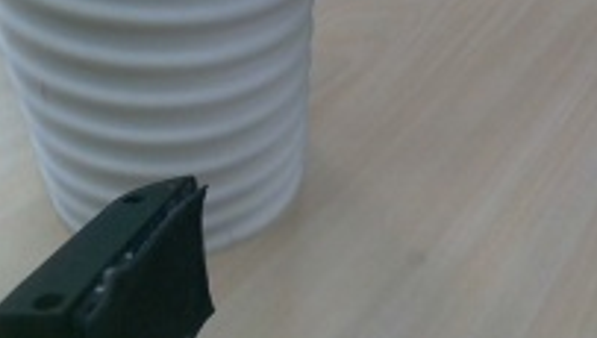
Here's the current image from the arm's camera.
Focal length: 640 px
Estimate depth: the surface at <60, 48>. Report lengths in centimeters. Roughly 15.6 centimeters
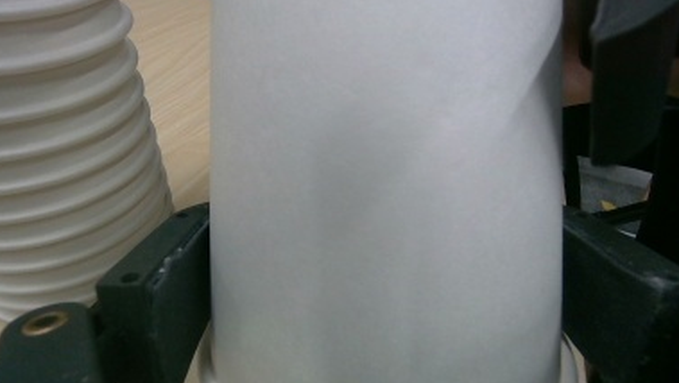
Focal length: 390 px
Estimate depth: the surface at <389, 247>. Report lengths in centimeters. Roughly 6.2 centimeters
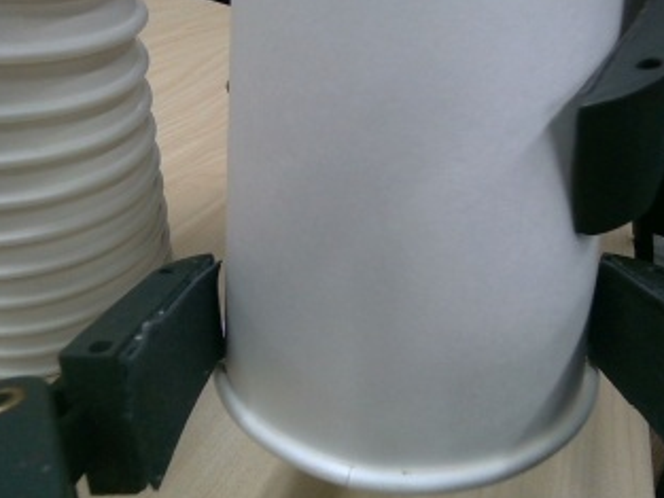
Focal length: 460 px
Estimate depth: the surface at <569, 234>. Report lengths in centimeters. Roughly 7.2 centimeters
